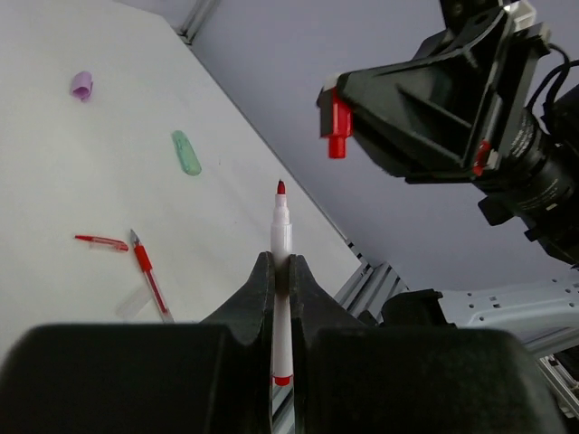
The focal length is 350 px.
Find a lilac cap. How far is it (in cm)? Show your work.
Pixel: (81, 88)
Endpoints: (79, 98), (85, 70)
Apparent size = √((85 - 79)² + (98 - 70)²) = 29 px
Actual size ≈ 3.9 cm
Depth = focal length × actual size / apparent size = 350 × 3.9 / 29 = 47.1 cm
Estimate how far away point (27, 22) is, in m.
0.483
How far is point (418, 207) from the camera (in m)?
0.734
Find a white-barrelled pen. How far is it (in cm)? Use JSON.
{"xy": [282, 361], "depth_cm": 13.3}
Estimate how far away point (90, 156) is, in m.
0.420
